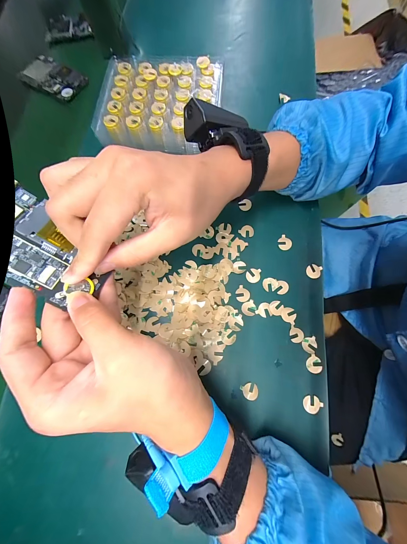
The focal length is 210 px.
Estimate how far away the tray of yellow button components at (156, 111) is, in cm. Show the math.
Edges: (95, 106), (220, 106)
True size ≈ 18.4 cm
Size in the image = 220 - 95 = 125 px
Distance = focal length × true size / size in the image = 210 × 18.4 / 125 = 30.9 cm
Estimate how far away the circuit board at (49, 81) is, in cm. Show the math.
Edges: (27, 65), (79, 93)
True size ≈ 10.3 cm
Size in the image = √((79 - 27)² + (93 - 65)²) = 59 px
Distance = focal length × true size / size in the image = 210 × 10.3 / 59 = 36.7 cm
